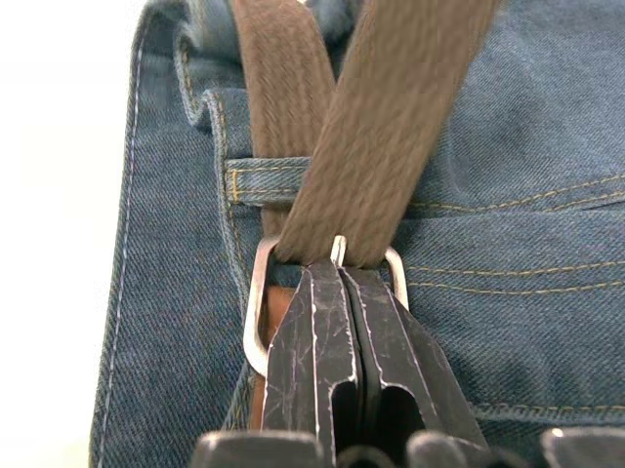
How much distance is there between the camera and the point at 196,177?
0.13 m

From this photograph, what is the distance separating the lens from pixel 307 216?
10.0 cm

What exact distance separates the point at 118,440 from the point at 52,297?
58 mm

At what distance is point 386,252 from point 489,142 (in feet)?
0.23

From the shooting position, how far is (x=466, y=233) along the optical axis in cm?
11.5

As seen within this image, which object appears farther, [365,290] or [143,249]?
[143,249]

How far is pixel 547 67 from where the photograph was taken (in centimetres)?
15.5

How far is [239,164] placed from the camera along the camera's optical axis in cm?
11.3

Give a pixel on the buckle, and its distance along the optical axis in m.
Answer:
(256,312), 0.091 m

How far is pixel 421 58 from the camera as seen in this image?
0.09 metres

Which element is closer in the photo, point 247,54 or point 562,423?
point 562,423

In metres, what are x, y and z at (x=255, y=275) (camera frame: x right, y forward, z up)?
(-0.015, 0.097, -0.010)

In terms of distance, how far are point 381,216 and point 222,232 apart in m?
0.05

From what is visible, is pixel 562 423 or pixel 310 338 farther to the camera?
pixel 562 423

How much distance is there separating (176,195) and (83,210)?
0.134 ft

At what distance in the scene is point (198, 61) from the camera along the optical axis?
13.8 cm

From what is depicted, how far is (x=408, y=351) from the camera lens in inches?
2.53

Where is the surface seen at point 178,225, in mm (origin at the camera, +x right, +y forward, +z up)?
(-43, 120, 3)
